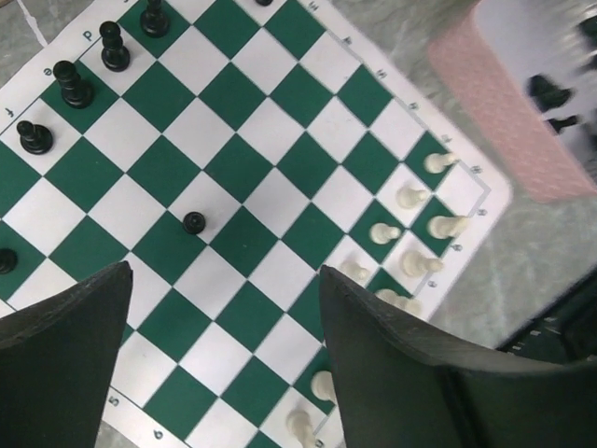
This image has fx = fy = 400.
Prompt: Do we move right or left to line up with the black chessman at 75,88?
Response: Hmm, left.

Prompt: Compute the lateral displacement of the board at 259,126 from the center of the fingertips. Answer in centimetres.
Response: Approximately 1.8 centimetres to the right.

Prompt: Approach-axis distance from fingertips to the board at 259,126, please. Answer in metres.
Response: Around 0.160 metres forward.

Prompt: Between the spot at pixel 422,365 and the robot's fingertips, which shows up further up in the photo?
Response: In the photo, the robot's fingertips appear further up.

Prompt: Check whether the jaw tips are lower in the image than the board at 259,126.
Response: Yes.

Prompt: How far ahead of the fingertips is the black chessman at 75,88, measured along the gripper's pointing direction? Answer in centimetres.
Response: 13.9 centimetres.

